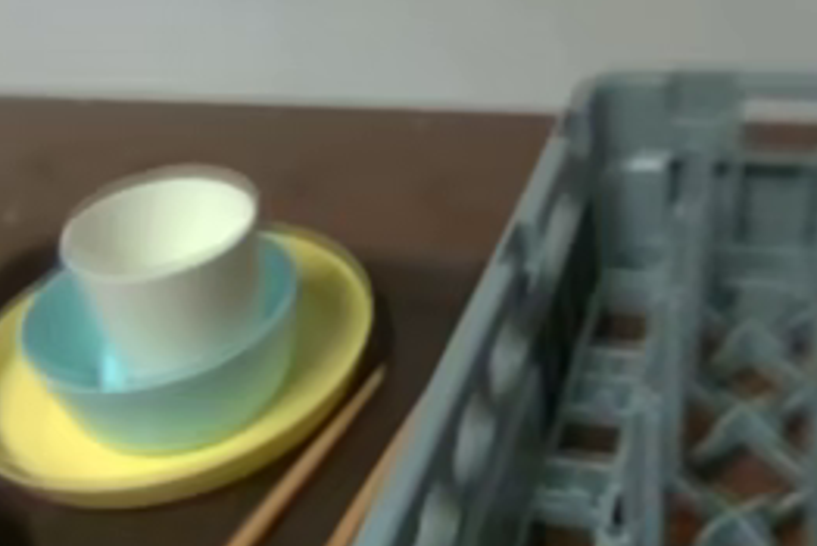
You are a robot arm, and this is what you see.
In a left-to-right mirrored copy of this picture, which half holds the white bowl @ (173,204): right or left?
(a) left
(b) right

b

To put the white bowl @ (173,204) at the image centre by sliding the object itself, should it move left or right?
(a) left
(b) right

b

